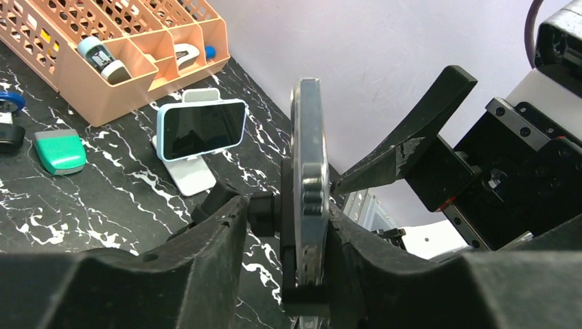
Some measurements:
**Using the camera's axis convention (x forward, y left, z up), give the vector in inches that goes from the gripper's fingertips to the phone.**
10.1, 4.5, 2.9

